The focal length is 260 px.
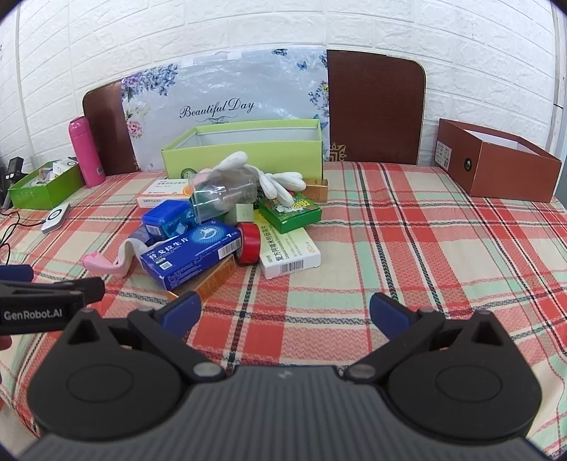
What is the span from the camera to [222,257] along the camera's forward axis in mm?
282

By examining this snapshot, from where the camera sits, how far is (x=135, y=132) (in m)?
0.549

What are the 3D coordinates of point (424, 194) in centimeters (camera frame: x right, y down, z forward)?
(24.9, -6.3, 41.9)

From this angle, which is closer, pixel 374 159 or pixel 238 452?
pixel 238 452

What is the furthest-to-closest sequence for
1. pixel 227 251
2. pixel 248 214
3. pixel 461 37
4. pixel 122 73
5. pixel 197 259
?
pixel 122 73
pixel 461 37
pixel 248 214
pixel 227 251
pixel 197 259

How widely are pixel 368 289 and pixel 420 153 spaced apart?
0.438m

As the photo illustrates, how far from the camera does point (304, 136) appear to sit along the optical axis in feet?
1.741

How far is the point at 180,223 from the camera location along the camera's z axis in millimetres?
310

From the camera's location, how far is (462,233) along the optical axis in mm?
332

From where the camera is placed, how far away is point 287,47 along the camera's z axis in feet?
1.481

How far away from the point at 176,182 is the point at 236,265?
20.5 centimetres

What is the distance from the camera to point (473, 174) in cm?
38.2

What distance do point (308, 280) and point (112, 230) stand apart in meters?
0.343

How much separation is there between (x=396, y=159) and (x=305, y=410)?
1.942ft

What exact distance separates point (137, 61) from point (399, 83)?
1.987 ft

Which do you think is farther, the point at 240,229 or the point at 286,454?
the point at 240,229

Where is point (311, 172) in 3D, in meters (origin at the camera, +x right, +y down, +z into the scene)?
(0.044, -0.091, 0.416)

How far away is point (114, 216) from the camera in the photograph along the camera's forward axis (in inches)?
16.54

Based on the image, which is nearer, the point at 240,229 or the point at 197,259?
the point at 197,259

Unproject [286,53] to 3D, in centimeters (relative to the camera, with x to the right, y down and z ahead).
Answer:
(0.5, -35.2, 44.1)

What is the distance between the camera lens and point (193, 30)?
432 mm

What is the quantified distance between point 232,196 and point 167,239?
0.316 ft

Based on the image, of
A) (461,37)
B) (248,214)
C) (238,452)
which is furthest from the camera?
(461,37)
